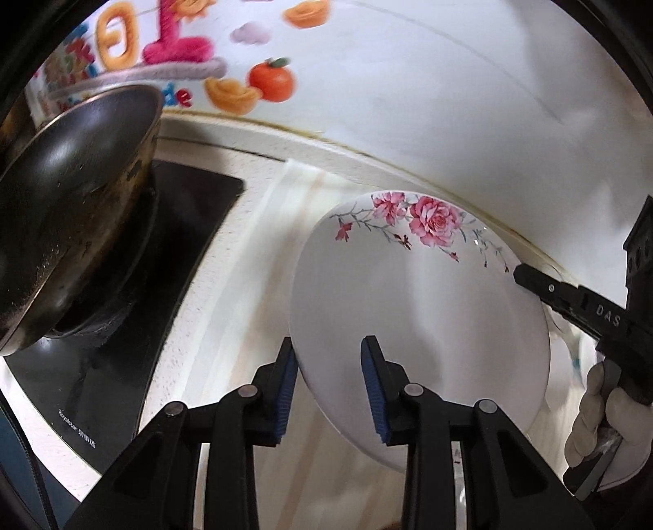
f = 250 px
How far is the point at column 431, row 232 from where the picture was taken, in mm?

186 mm.

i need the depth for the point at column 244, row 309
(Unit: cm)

26.1 cm.

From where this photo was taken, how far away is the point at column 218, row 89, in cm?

25.7 cm.

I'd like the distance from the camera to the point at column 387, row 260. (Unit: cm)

17.9 cm.

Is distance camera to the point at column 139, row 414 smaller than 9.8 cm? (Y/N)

N.

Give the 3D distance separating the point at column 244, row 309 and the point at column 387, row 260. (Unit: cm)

16.4 cm.

